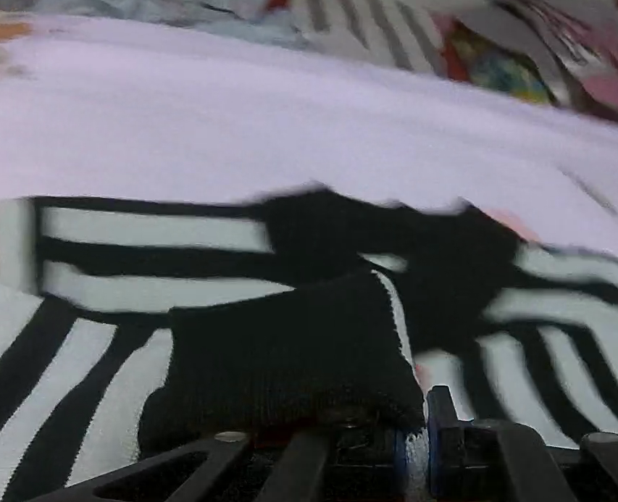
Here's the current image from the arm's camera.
Operator: Could you estimate how much farther point <105, 166> is from the camera than point <584, 463>?
Robot: about 19.6 cm
Operator: How far from the camera would you say point <524, 2> is?
Robot: about 118.6 cm
Operator: Point <284, 35> or point <439, 143>: which one is nearer the camera?
Robot: point <439, 143>
Operator: From the viewpoint of this shot, is point <43, 299> under 30 cm away? Return a boolean.
Robot: true
Operator: Please report the distance between the lens and point <534, 48>.
Robot: about 104.4 cm
Operator: Not the pixel distance, the real one: how far is point <284, 35> from point <105, 166>?
Robot: about 92.2 cm
